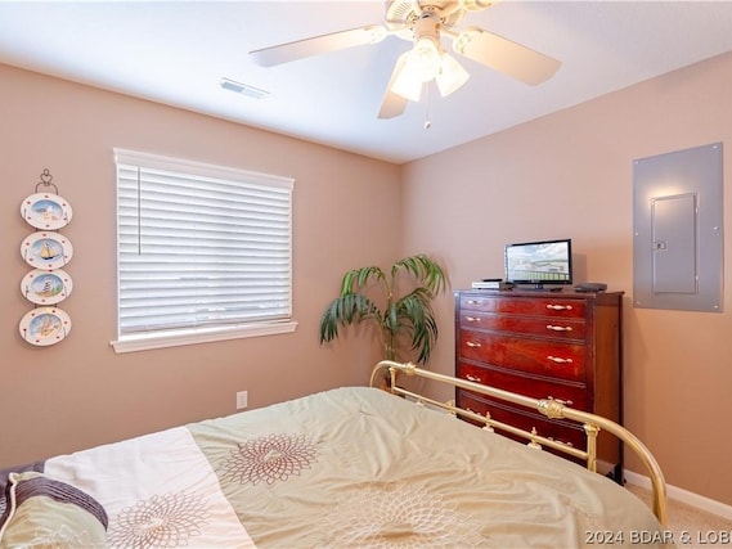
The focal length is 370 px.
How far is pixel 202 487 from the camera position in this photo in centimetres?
122

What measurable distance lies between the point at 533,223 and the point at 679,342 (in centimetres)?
120

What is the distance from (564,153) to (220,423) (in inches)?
111

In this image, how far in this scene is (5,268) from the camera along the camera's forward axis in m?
2.10

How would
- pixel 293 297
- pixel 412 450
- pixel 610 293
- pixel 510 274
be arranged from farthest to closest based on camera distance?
pixel 293 297
pixel 510 274
pixel 610 293
pixel 412 450

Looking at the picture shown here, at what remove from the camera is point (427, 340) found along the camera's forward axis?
11.6 ft

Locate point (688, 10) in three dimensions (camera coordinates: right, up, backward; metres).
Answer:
(1.48, 1.21, -1.67)

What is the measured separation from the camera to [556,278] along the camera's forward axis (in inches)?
95.9

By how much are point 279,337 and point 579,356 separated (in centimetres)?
223

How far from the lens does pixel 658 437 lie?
2.26m

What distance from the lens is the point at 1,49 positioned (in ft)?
6.48

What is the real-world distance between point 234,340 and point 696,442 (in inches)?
122

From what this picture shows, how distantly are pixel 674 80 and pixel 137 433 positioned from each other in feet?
13.3

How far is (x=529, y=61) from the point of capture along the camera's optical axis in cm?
142

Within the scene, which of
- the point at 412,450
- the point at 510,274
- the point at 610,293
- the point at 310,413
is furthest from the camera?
the point at 510,274

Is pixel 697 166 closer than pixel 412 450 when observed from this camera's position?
No

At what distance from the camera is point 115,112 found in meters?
2.43

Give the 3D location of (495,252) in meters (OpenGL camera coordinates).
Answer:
(1.11, 0.19, -3.12)

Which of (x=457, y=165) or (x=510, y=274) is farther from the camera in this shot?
(x=457, y=165)

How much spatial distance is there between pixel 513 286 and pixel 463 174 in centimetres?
128

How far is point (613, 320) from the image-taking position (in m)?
2.28

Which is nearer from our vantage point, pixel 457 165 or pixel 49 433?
pixel 49 433

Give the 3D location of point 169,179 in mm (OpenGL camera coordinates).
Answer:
(-1406, 680, -2653)
